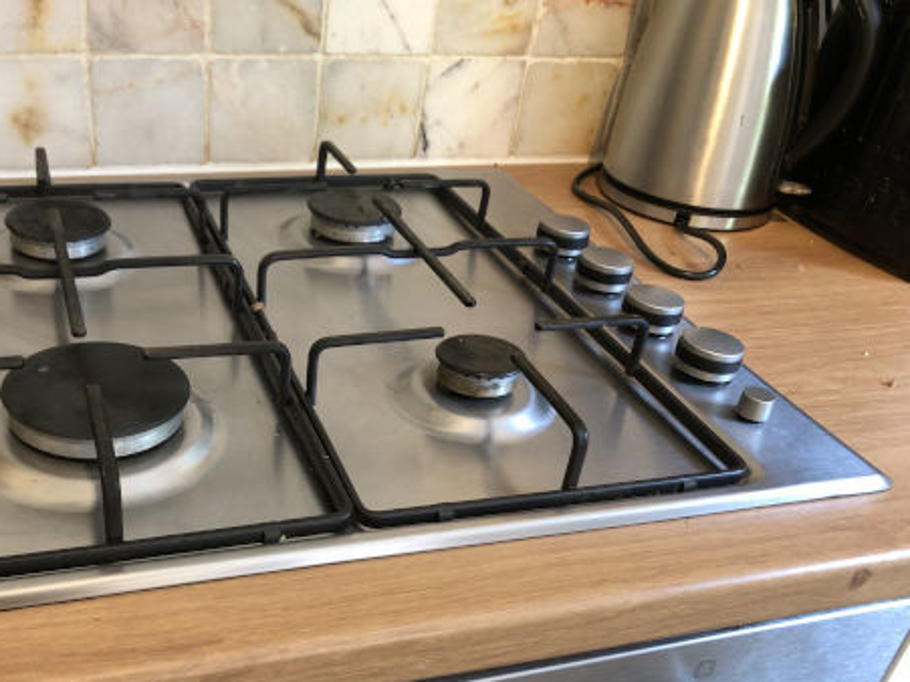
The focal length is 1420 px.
Q: What depth would a depth sensor at the camera report for the burner cap located at 124,398 (centimetres)?
A: about 72.3 cm
Q: Is the distance from the camera to the stainless steel hob surface located at 243,422 smaller than the distance from the camera to the spot at pixel 200,55?
A: yes
Q: Is distance camera to the spot at pixel 400,664 smaller than 37 cm?
A: no
